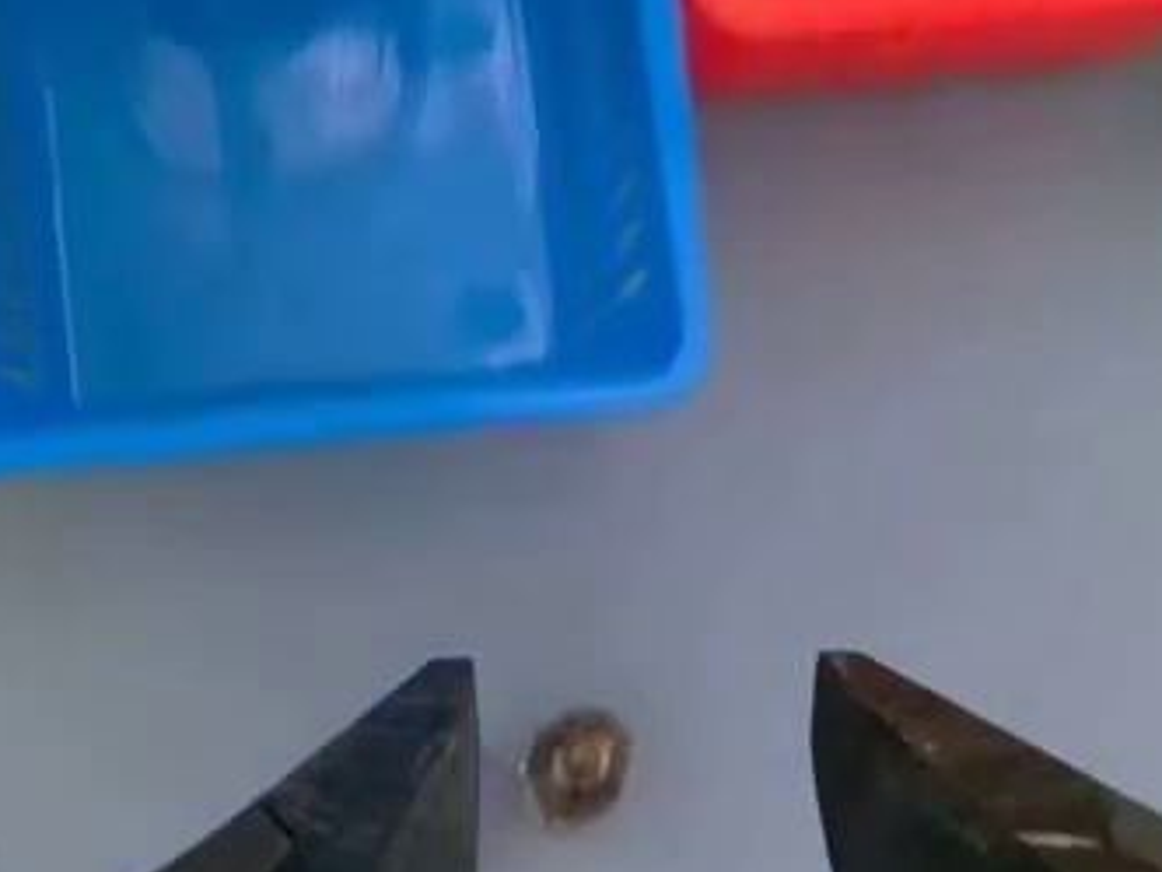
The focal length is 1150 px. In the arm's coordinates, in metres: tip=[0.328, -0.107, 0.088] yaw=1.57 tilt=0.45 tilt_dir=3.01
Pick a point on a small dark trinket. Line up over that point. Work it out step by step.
Small dark trinket: pixel (575, 765)
Where the gripper would land: (558, 684)
Gap right in the image ≈ 0.002 m
Gap up in the image ≈ -0.013 m
Image right, in the arm's axes = (cos(yaw), sin(yaw)) = (cos(1.57), sin(1.57)) = (0.001, 1.000)
Image up, in the arm's axes = (-sin(yaw), cos(yaw)) = (-1.000, 0.001)
Move = gap right · image right + gap up · image up = 0.002 · (0.001, 1.000) + (-0.013) · (-1.000, 0.001) = (0.013, 0.002) m
Goal = tip + move = (0.328, -0.107) + (0.013, 0.002) = (0.341, -0.105) m
Distance to move = √(0.013² + 0.002²) = 0.013 m
Lined up before moving (within 0.02 m)? 0.013 < 0.02, so yes
